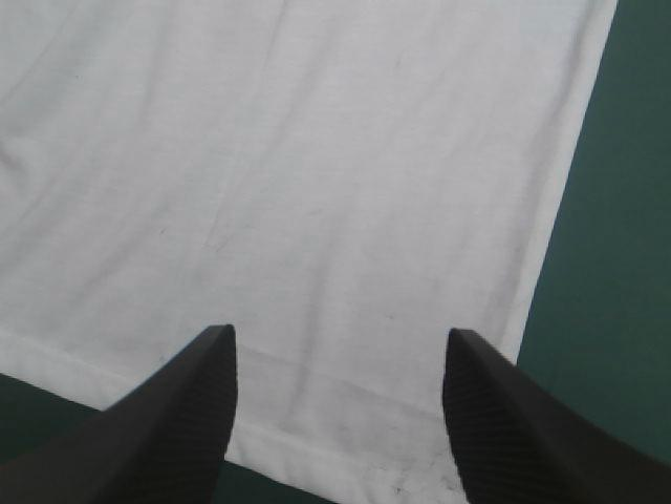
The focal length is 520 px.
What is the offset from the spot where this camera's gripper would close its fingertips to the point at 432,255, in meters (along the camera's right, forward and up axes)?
(0.045, 0.122, 0.019)

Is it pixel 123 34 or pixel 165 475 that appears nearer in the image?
pixel 165 475

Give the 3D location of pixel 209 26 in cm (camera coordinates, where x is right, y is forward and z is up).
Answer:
(-6.2, 25.8, 9.9)

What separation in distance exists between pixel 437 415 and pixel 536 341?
0.187ft

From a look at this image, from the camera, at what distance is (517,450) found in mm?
79

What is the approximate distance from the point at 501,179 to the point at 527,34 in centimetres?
6.8

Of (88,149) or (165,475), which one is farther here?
(88,149)

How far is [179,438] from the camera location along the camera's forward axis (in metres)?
0.084

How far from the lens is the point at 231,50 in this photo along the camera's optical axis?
25.6cm

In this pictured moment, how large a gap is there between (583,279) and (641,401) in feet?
0.190

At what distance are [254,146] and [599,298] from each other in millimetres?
178

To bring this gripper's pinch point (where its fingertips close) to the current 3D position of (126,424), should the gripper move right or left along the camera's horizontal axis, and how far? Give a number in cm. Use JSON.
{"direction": "left", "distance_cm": 3.2}

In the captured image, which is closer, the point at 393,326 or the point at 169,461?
the point at 169,461

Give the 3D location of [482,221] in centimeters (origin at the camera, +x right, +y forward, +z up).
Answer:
(6.9, 24.0, 0.3)

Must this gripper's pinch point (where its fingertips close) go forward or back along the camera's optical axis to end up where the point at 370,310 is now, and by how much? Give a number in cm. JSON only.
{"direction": "forward", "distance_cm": 12.8}

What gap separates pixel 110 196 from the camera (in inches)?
10.85

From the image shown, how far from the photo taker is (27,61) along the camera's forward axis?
285mm

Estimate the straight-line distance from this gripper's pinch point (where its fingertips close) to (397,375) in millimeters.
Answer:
136

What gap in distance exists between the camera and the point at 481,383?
3.76 inches

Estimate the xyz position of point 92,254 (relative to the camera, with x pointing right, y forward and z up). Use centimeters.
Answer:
(-12.8, 27.6, -1.4)

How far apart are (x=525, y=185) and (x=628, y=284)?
6.4 cm

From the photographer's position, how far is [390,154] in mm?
254

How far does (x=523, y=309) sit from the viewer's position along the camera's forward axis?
0.241 metres

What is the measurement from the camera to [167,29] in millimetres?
260

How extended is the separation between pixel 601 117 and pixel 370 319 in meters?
0.142
